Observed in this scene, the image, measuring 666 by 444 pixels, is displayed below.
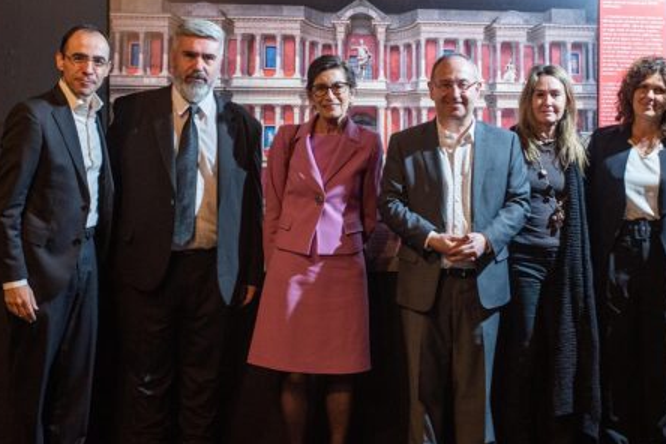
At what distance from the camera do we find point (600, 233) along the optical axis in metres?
3.43

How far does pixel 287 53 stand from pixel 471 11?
972mm

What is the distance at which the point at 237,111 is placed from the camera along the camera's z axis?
11.7 feet

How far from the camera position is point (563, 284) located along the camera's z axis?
3417 millimetres

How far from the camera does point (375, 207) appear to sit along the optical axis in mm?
3476

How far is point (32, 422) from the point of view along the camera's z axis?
3299 millimetres

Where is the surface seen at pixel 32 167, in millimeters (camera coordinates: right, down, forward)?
(-1217, -226, 3205)

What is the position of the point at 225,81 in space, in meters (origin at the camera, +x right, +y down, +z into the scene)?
(-0.53, -0.70, 3.81)

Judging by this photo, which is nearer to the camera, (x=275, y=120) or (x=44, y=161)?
(x=44, y=161)

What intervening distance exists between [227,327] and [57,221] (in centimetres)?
86

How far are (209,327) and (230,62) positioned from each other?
4.25 feet

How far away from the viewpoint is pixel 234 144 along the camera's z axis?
3.48 meters

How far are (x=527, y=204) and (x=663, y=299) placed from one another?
0.77 meters

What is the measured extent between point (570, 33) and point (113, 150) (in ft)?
7.71

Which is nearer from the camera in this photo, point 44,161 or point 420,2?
point 44,161

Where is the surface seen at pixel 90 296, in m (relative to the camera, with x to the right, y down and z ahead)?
(-1.04, 0.32, 3.40)

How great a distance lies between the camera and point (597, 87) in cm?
389

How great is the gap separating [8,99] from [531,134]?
2.48 meters

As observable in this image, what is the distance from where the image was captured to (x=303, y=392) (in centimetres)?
345

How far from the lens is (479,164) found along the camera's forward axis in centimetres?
326
